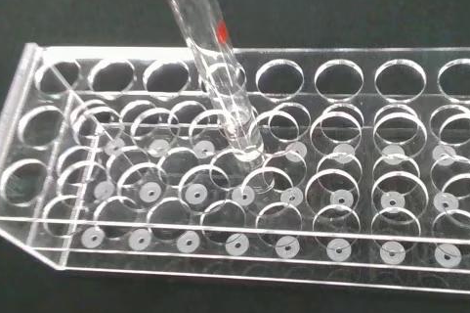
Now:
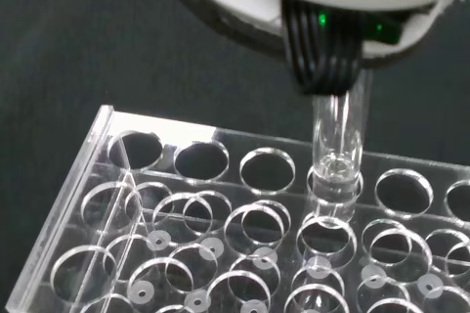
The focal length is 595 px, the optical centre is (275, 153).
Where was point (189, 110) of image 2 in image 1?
[126, 29]
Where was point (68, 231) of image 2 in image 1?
[12, 150]
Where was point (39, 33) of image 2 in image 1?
out of view
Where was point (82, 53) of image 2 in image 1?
out of view
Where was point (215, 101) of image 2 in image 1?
[148, 16]
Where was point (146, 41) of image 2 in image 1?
out of view
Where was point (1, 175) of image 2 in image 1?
out of view
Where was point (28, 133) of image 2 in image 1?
out of view
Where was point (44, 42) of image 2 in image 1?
out of view
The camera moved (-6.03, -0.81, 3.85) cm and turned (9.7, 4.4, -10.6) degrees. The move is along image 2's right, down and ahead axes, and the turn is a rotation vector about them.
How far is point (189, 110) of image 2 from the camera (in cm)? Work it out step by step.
Match in image 1: (126, 29)
Lens distortion: small
With the camera's turn undone = (126, 29) rotated by (-9.7, -4.4, 10.6) degrees = (97, 100)
Disparity in x = 97 - 189 = -92 px
Pixels from centre = 97 - 275 = -178 px
Depth = (focal length × move right - pixels from centre × move ahead) / disparity = (595 × (-6.03) - (-178) × 3.85) / (-92) = (-3587.85 - (-685.3)) / (-92) = -2902.55 / (-92) = 31.5 cm
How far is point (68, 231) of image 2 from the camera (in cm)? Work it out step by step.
Match in image 1: (12, 150)
Lens distortion: small
With the camera's turn undone = (12, 150) rotated by (-9.7, -4.4, 10.6) degrees = (-51, 198)
Disparity in x = -51 - 68 = -119 px
Pixels from centre = -51 - 275 = -326 px
Depth = (focal length × move right - pixels from centre × move ahead) / disparity = (595 × (-6.03) - (-326) × 3.85) / (-119) = (-3587.85 - (-1255.1)) / (-119) = -2332.75 / (-119) = 19.6 cm
